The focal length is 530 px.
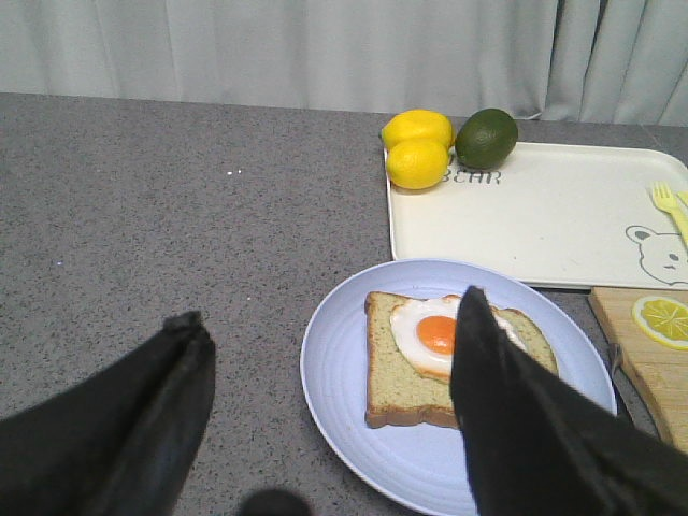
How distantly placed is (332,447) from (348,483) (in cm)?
3.7

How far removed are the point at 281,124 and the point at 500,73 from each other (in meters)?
0.312

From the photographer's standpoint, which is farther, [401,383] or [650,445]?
[401,383]

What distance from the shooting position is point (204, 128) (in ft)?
2.320

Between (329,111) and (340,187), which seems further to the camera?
(329,111)

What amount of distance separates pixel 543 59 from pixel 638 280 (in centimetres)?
34.3

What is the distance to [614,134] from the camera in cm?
75.2

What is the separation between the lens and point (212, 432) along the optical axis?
36.9 centimetres

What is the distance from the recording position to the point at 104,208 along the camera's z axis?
56.2 cm

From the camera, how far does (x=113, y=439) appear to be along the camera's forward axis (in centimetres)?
7.2

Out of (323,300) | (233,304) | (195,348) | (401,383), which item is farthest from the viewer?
(233,304)

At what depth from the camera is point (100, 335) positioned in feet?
1.411

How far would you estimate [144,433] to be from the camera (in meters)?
0.080

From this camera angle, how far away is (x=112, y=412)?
0.073 meters

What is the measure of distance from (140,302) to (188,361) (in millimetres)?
396

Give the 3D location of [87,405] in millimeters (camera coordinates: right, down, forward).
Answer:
(-36, 24, 74)

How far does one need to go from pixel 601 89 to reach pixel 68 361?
2.403 feet

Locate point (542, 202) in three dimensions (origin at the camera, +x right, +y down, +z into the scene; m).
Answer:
(0.225, -0.036, 0.603)

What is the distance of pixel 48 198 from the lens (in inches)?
22.45

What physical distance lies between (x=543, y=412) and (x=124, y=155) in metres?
0.651

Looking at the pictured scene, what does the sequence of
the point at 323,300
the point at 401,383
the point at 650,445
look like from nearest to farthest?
the point at 650,445, the point at 401,383, the point at 323,300

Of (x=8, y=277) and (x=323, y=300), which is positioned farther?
(x=8, y=277)

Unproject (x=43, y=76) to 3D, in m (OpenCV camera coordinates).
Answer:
(-0.418, -0.218, 0.738)
